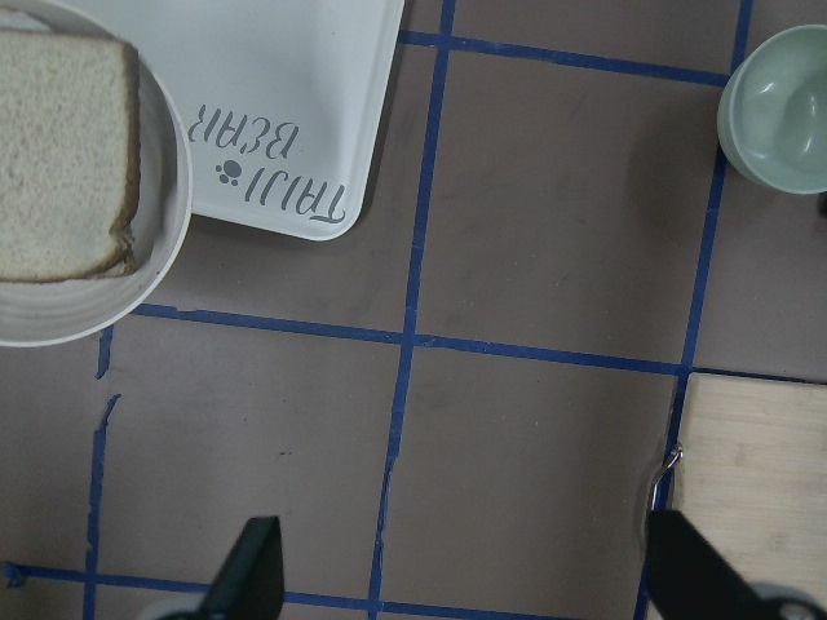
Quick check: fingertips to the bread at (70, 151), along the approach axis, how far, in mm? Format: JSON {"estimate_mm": 176}
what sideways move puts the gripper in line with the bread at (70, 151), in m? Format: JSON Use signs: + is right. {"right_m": -0.198}
